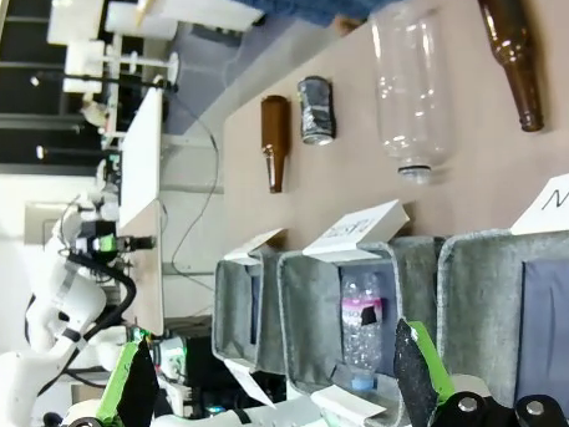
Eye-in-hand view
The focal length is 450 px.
**Please compute the straight-line distance between the CAN basket near (x=479, y=304) and the dark can near (x=316, y=110). (in inches) Number only.**
17.1

**the depth at the spot at pixel (x=457, y=176) (inches)? Number only.**
20.5

**Judge whether the dark can near (x=316, y=110) lies more than 61 in away from the camera. Yes or no?**
no

**Need the closer of the spot at pixel (x=311, y=335) and the CAN basket near (x=479, y=304) to the camera.**
CAN basket near (x=479, y=304)

**Depth reading at the spot at pixel (x=516, y=28) (inches)? Number only.**
16.2

**How far do you reckon the spot at pixel (x=487, y=329) is from the spot at pixel (x=311, y=335) (inches)? Number only.**
12.9

